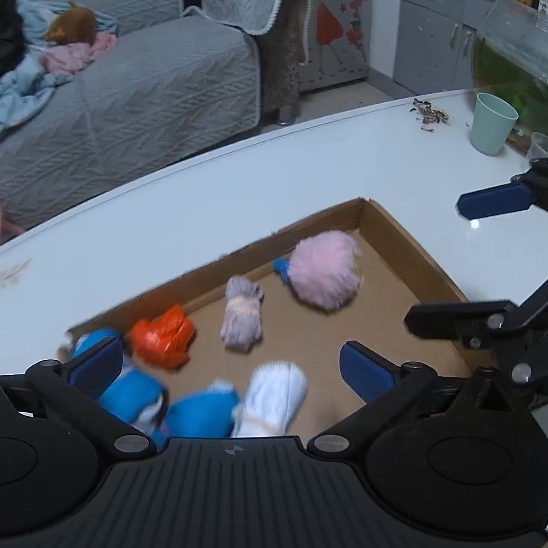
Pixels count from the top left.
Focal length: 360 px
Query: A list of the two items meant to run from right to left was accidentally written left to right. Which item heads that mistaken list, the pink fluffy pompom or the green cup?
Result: The pink fluffy pompom.
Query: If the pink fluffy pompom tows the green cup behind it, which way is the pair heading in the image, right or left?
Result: Left.
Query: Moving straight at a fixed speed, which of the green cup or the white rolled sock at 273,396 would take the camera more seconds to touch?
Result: The green cup.
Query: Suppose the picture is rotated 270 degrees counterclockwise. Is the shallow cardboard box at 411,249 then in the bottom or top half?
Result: Bottom.
